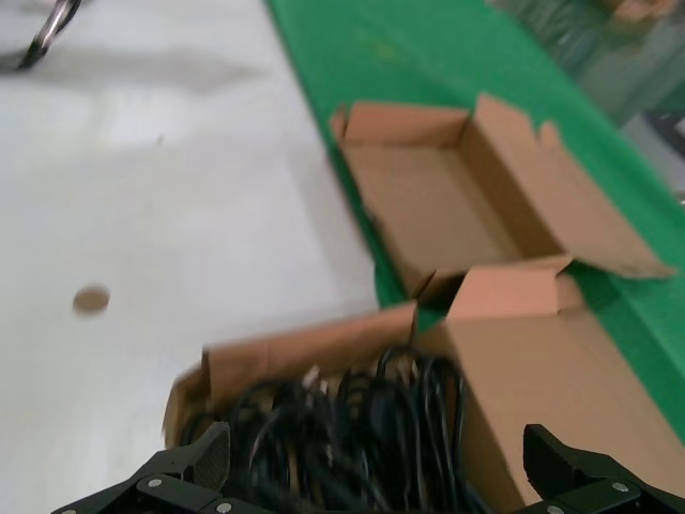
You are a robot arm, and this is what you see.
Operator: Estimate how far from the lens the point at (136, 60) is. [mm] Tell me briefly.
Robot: Seen from the camera, the point at (136, 60) lies at a depth of 535 mm.
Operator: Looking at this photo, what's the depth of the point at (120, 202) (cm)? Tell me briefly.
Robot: The distance from the camera to the point at (120, 202) is 40 cm.
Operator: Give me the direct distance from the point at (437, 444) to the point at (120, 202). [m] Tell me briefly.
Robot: Taking depth into account, the point at (437, 444) and the point at (120, 202) are 0.36 m apart.
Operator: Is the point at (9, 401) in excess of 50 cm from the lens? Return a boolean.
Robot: False
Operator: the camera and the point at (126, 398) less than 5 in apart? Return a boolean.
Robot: False
